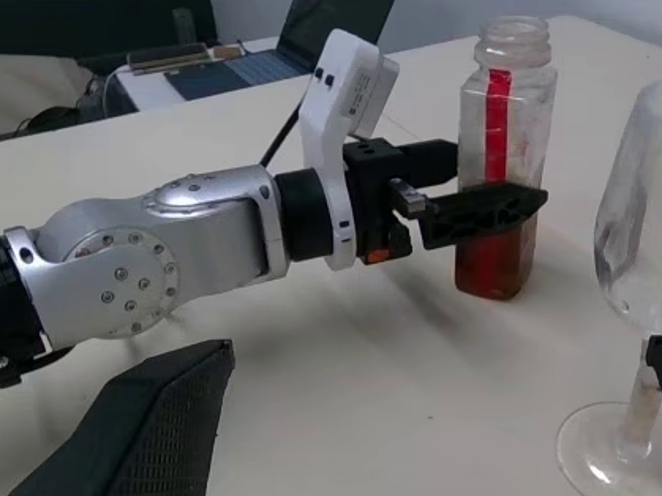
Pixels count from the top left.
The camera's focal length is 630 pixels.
Q: Guess how far pixel (522, 90) is from the lens. (in cm)
A: 31.0 cm
Q: For this photo, is pixel (659, 185) or pixel (337, 420) closer to the camera?
A: Pixel (659, 185)
Q: how far between pixel (588, 457) and pixel (299, 454)
(in cm)
A: 14.2 cm
Q: Please report the distance between the lens and pixel (299, 454). (in cm)
A: 30.6 cm
Q: How far away from the viewer does pixel (89, 310) sit? (in cm)
A: 27.5 cm
Q: I want to know how far pixel (392, 469) is from the camera. (in cm)
A: 29.3 cm
Q: is pixel (588, 457) further away than 50 cm from cam
A: No
